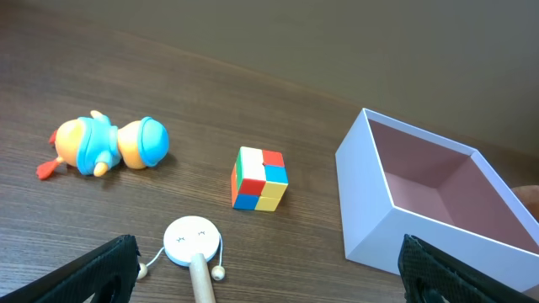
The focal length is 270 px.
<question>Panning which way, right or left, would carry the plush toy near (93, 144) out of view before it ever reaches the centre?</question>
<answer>Right</answer>
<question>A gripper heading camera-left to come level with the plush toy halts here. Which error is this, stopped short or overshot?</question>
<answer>Stopped short</answer>
